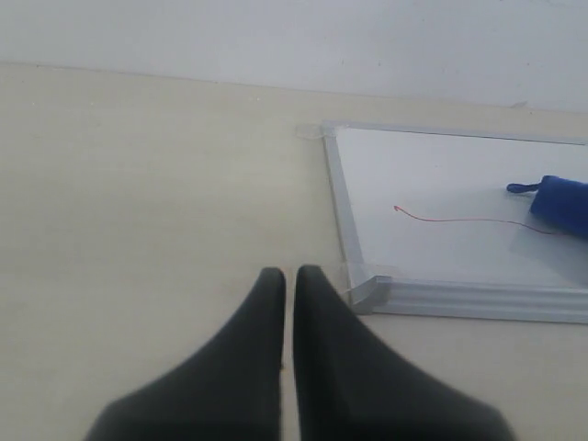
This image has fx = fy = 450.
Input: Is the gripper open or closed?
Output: The gripper looks closed or nearly closed, with only a thin gap between its fingers.
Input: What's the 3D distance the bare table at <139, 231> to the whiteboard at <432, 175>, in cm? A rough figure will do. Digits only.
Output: 31
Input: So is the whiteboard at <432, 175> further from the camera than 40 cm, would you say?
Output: yes
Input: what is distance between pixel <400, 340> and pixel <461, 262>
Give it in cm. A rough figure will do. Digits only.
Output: 11
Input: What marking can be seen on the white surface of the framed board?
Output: A thin red line
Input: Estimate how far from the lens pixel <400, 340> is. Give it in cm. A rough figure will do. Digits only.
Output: 31
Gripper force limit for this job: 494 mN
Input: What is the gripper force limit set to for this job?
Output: The gripper force limit is set to 494 mN.
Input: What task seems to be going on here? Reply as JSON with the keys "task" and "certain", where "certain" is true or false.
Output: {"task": "wiping a red line off a white board with a blue object", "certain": false}
